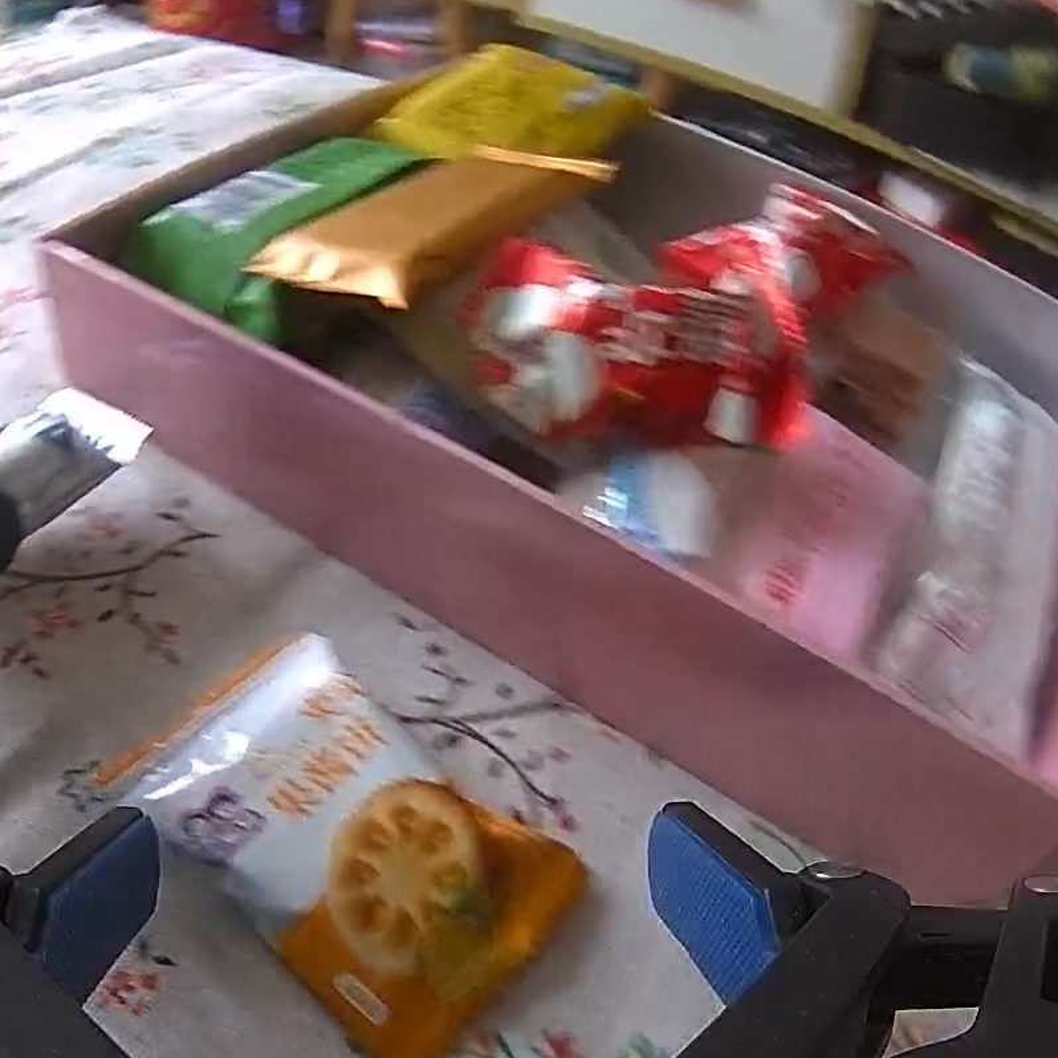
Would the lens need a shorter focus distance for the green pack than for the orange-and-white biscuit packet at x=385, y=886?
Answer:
No
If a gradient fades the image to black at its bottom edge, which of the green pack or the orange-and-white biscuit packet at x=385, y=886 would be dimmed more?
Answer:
The orange-and-white biscuit packet
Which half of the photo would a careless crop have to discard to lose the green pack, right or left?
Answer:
Left
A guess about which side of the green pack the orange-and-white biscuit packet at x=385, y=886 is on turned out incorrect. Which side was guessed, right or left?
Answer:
Left
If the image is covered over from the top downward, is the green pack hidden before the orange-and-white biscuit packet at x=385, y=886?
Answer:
Yes
